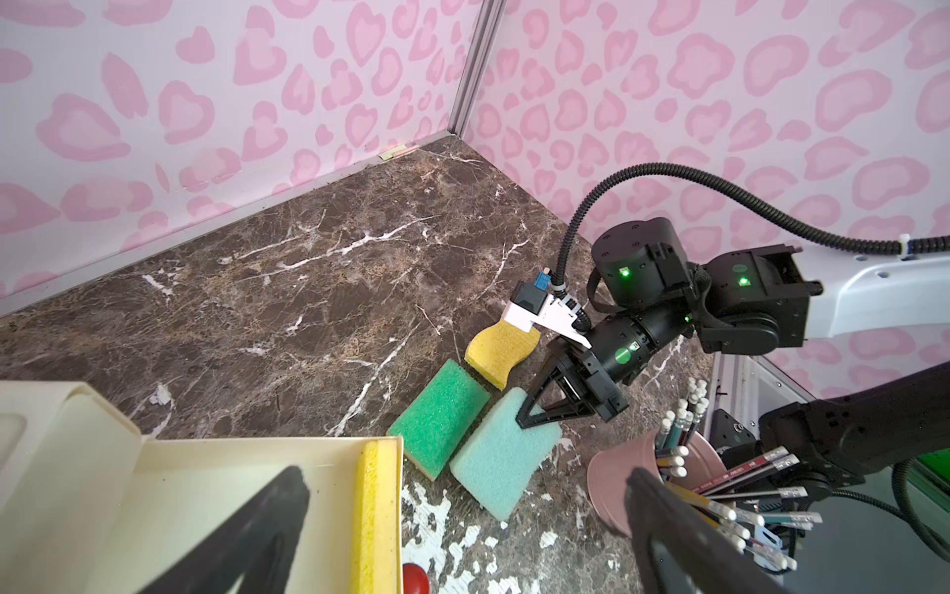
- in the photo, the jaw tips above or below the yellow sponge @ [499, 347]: below
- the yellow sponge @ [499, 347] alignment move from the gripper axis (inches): 1.8 to the right, 6.7 down
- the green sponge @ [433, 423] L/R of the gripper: left
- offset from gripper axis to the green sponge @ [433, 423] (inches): 1.3 to the left, 7.7 down
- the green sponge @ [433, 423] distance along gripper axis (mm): 205
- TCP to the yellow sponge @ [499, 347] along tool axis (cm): 30.5
